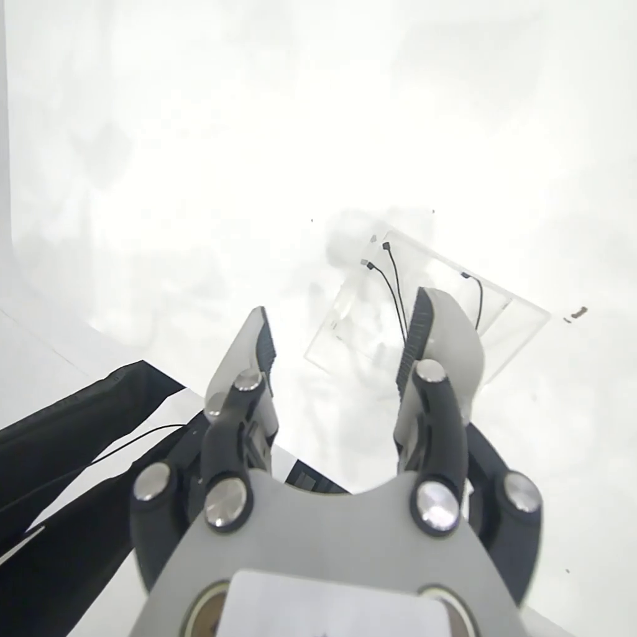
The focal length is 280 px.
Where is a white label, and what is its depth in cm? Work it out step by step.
Location: (273, 614)
Endpoints: (222, 613), (446, 613)
Span in pixels = 446 - 222 = 224 px
Actual span ≈ 3.8 cm
Depth = focal length * actual span / span in pixels = 280 * 3.8 / 224 = 4.8 cm
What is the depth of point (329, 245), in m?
0.19
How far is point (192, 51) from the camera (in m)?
0.18
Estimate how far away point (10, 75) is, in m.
0.24
